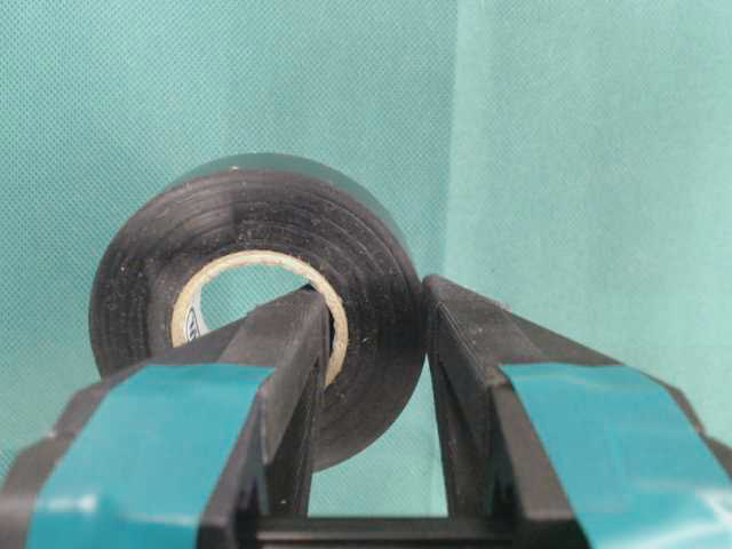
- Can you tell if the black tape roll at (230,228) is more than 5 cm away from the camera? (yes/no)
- yes
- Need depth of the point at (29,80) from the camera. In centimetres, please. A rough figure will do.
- around 22 cm
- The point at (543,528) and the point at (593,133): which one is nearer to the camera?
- the point at (543,528)
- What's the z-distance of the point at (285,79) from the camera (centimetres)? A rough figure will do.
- around 23 cm
